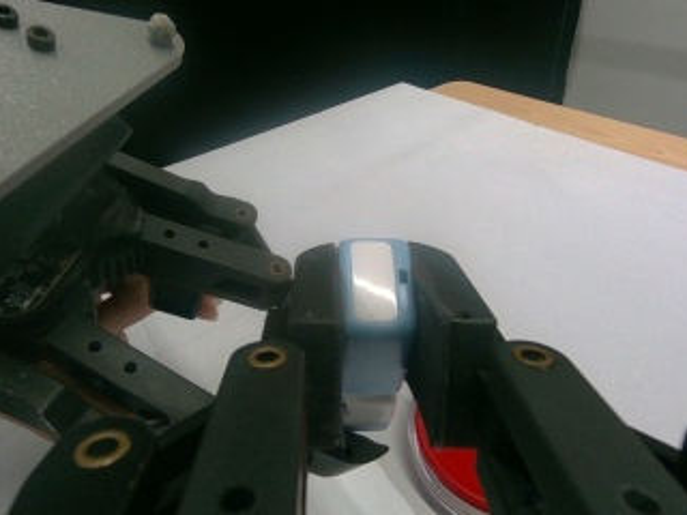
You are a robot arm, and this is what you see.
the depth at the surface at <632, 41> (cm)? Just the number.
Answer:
140.4
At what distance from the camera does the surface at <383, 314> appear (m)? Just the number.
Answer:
0.088
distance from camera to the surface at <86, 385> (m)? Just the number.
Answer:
0.112
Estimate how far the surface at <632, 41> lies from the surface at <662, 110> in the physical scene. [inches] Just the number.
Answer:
8.9
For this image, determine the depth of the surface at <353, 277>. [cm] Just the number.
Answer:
9.3
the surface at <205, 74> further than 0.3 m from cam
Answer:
yes
